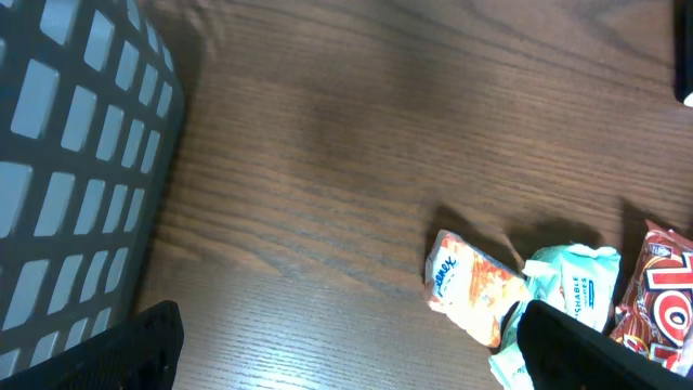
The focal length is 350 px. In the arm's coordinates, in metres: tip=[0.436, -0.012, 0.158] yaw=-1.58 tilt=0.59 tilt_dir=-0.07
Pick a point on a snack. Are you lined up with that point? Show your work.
Snack: at (474, 288)
Going straight down, the gripper lands at: (339, 271)
Gap right in the image ≈ 0.084 m
Gap up in the image ≈ -0.007 m
Image right, in the arm's axes = (cos(yaw), sin(yaw)) = (cos(-1.58), sin(-1.58)) = (-0.009, -1.000)
Image up, in the arm's axes = (-sin(yaw), cos(yaw)) = (1.000, -0.009)
Move = gap right * image right + gap up * image up = 0.084 * (-0.009, -1.000) + (-0.007) * (1.000, -0.009) = (-0.008, -0.084) m
Target = tip + move = (0.436, -0.012) + (-0.008, -0.084) = (0.428, -0.096) m
Distance to move = sqrt((-0.008)^2 + (-0.084)^2) = 0.084 m
Lined up (within 0.02 m)? 0.084 >= 0.02, so no
